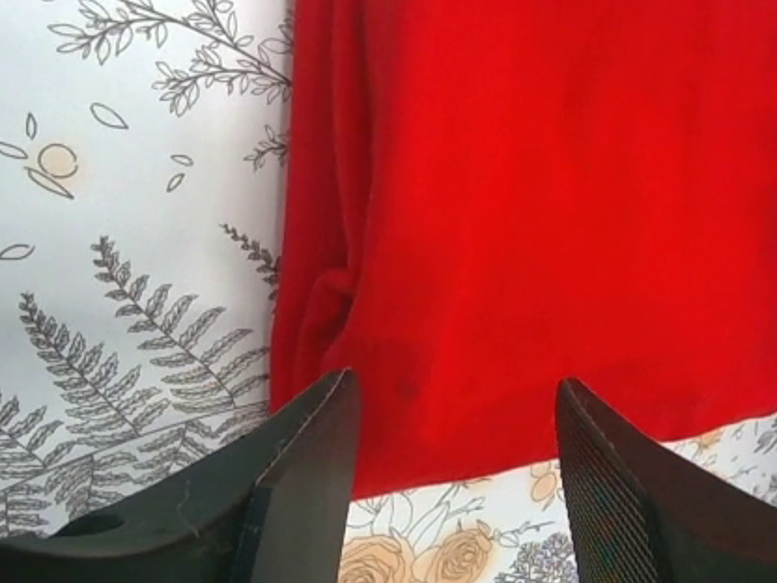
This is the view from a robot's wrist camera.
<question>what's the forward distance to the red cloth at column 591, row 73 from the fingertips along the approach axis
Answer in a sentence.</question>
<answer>To be level with the red cloth at column 591, row 73, the gripper must still advance 0.094 m.</answer>
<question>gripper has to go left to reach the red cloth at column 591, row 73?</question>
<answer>no</answer>
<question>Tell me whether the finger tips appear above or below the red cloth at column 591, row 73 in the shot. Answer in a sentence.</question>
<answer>In the shot, the finger tips are below the red cloth at column 591, row 73.</answer>
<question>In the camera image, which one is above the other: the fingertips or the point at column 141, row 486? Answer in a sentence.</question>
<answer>The fingertips appear above the point at column 141, row 486 in the camera image.</answer>
